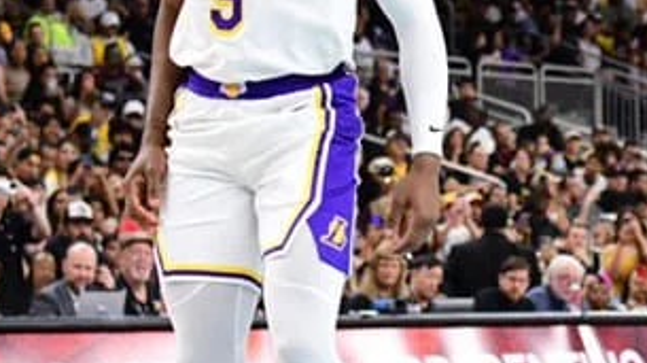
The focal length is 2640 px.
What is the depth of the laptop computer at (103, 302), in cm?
1366.4
